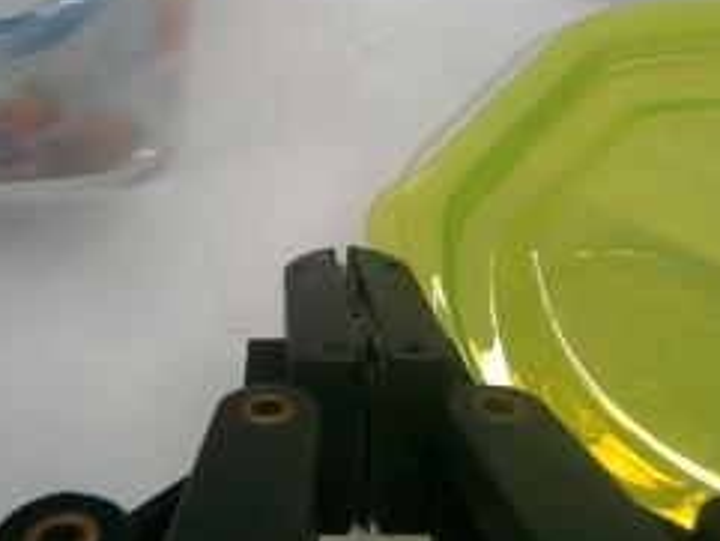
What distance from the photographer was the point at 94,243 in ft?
0.600

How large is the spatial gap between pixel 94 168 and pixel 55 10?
6.5cm

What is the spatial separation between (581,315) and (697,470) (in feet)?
0.125

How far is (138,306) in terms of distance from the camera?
174 millimetres

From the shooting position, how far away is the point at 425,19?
205mm

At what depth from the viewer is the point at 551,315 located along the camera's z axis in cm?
15.3

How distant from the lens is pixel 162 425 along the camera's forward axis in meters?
0.161

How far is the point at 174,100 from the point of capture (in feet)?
0.658

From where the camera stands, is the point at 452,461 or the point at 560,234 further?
the point at 560,234

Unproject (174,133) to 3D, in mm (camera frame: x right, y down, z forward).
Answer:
(-57, -43, 196)

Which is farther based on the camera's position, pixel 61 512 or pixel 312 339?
pixel 312 339

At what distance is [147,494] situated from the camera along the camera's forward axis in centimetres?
15.5

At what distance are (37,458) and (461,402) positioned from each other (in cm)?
13.3

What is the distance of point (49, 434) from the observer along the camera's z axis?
162mm

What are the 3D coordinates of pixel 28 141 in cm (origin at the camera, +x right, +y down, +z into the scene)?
(-9.0, -3.5, 16.6)

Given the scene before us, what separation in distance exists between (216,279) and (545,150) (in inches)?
3.62

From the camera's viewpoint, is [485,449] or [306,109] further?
[306,109]
